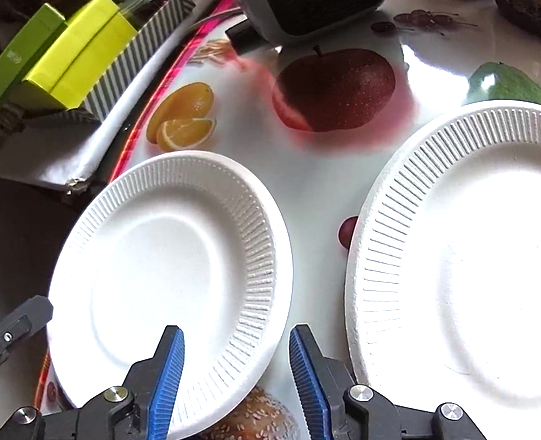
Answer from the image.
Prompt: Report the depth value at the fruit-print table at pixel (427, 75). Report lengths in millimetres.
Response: 164mm

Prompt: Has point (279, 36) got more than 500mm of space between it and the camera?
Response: no

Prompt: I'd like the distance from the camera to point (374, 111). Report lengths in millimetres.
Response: 167mm

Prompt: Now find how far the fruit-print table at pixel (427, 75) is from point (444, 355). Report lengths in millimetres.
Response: 158mm

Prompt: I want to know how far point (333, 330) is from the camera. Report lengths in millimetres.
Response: 129mm

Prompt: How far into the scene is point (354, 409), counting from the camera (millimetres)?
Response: 65mm

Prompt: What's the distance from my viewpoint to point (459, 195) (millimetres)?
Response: 123mm

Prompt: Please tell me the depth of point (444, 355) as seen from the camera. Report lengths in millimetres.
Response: 103mm

